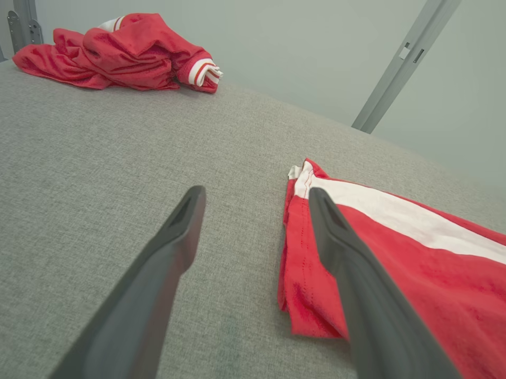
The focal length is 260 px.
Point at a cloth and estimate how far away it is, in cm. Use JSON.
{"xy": [130, 54], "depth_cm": 26.8}
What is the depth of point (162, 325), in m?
0.068
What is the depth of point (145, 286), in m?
0.065
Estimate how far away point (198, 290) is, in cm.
16.3
